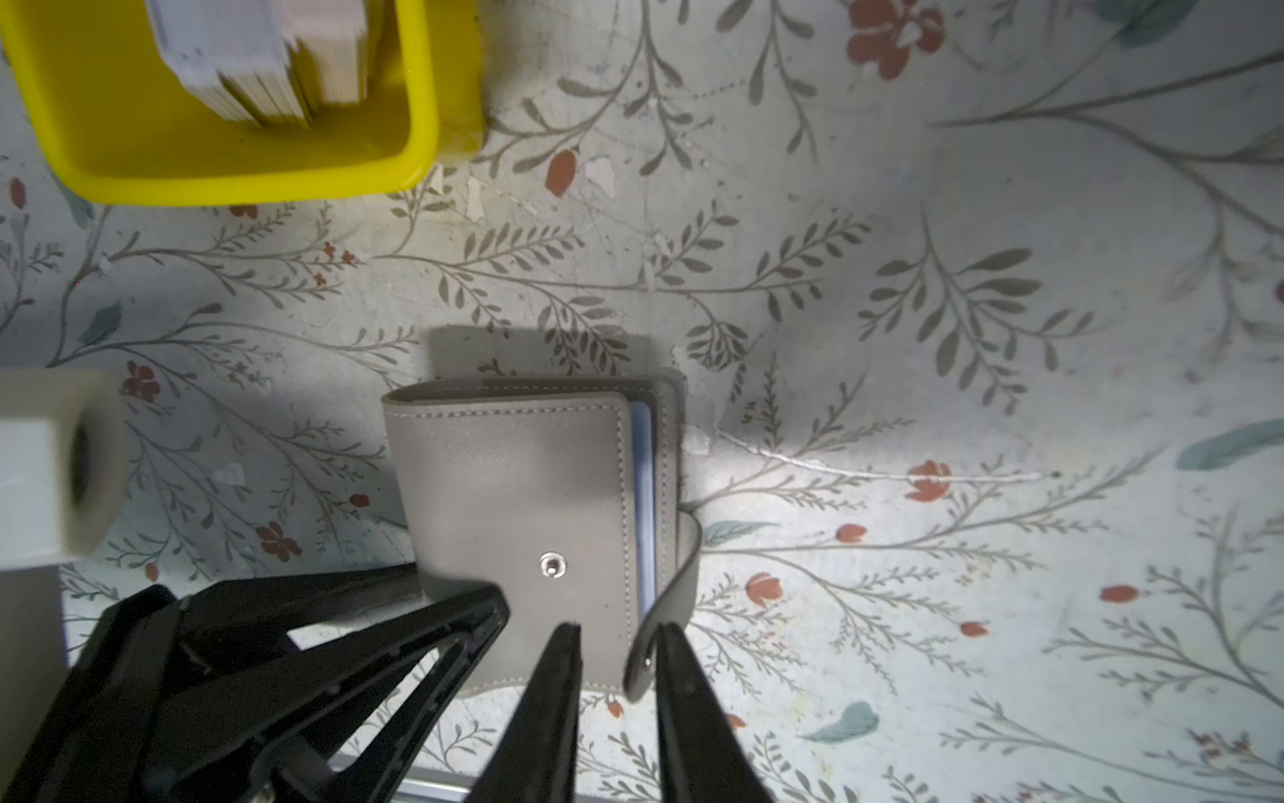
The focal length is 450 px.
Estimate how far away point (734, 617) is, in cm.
15.2
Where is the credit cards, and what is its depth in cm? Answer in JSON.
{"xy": [256, 55], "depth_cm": 8.2}
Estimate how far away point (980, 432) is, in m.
0.119
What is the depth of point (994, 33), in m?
0.095
